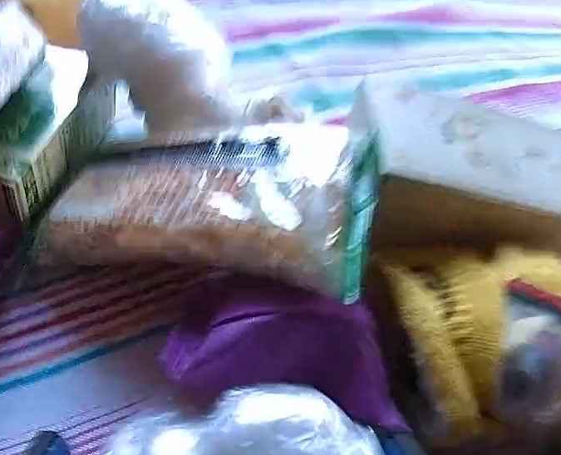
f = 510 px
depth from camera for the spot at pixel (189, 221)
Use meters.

0.135 meters

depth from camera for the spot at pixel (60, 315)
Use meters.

0.146 meters

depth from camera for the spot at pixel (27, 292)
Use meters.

0.148 meters

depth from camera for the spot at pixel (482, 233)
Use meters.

0.155 meters

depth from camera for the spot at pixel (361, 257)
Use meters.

0.129 meters

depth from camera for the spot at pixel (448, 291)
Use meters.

0.134 meters

